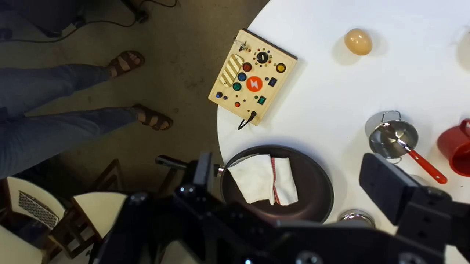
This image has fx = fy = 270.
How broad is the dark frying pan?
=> roughly 33.1 centimetres
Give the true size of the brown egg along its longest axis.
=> roughly 6.2 centimetres
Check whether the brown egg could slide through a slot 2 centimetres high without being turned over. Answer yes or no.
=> no
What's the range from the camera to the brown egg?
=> roughly 56.0 centimetres
